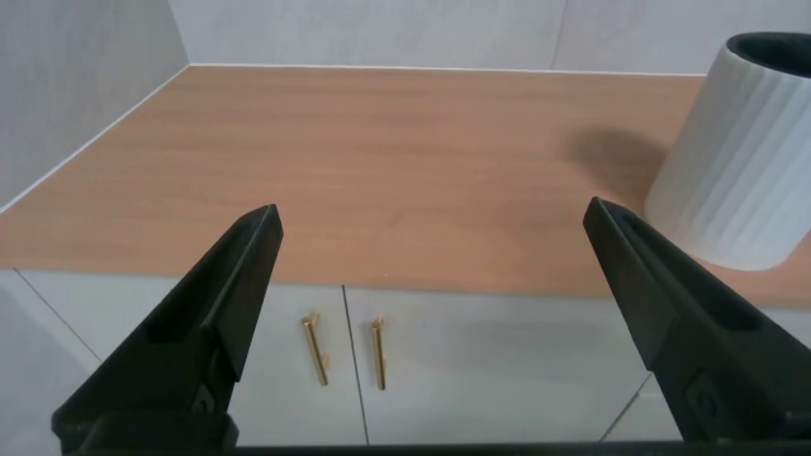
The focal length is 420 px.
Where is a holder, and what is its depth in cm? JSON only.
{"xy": [743, 151], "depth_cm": 36.6}
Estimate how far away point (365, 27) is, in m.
0.81
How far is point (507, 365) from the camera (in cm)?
54.9
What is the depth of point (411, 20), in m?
0.80
